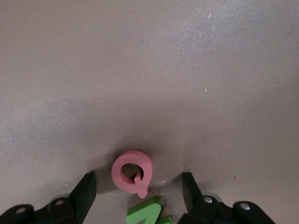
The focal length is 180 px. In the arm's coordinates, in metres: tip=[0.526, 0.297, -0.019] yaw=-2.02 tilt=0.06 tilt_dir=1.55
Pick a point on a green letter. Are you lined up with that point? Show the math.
Green letter: at (146, 212)
Going straight down, the gripper lands at: (138, 178)
Gap right in the picture ≈ 0.008 m
Gap up in the picture ≈ -0.018 m
Picture right, in the arm's axes = (cos(yaw), sin(yaw)) = (cos(-2.02), sin(-2.02)) = (-0.434, -0.901)
Picture up, in the arm's axes = (-sin(yaw), cos(yaw)) = (0.901, -0.434)
Move = gap right × picture right + gap up × picture up = 0.008 × (-0.434, -0.901) + (-0.018) × (0.901, -0.434) = (-0.020, 0.001) m
Target = tip + move = (0.526, 0.297) + (-0.020, 0.001) = (0.506, 0.298) m
Distance to move = √((-0.020)² + 0.001²) = 0.02002 m
Lined up (within 0.02 m)? 0.02002 ≥ 0.02, so no
